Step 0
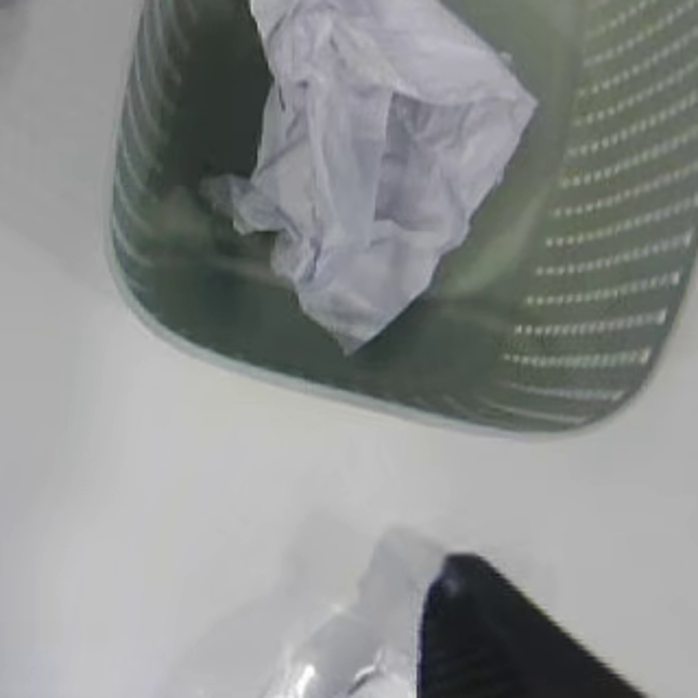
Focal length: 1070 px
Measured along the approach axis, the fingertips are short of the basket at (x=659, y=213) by 186 millimeters.
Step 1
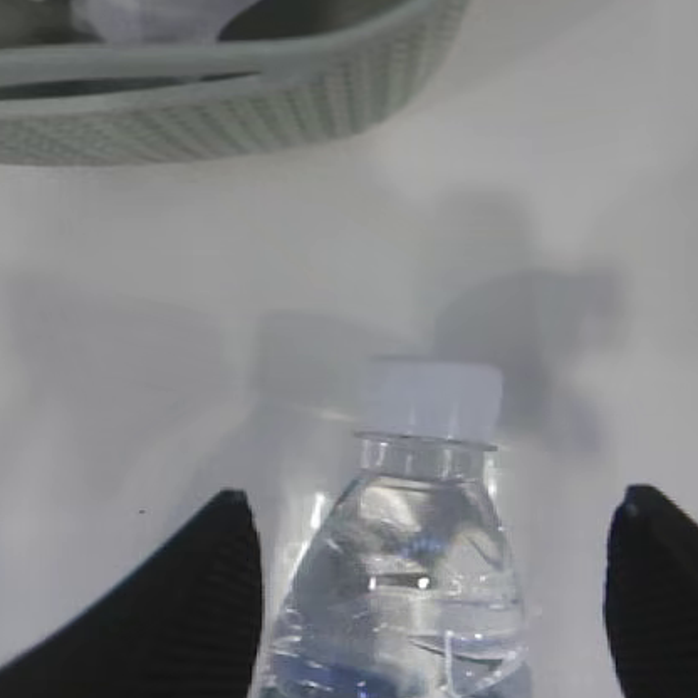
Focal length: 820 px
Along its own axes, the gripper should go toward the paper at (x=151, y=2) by 59 millimeters to the left and 65 millimeters up.
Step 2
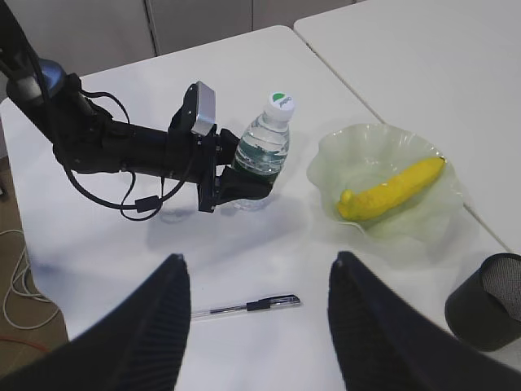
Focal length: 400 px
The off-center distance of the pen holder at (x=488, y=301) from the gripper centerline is 247 millimeters to the right.
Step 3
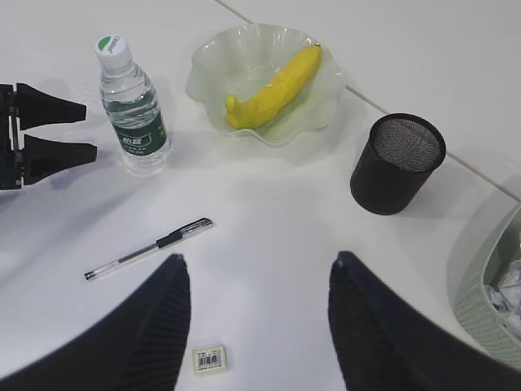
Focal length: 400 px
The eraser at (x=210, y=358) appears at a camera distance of 404 millimeters.
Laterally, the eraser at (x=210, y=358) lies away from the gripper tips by 45 millimeters to the left.
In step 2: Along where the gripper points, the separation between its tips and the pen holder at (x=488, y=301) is 227 millimeters.
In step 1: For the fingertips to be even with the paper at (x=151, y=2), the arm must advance 99 millimeters.
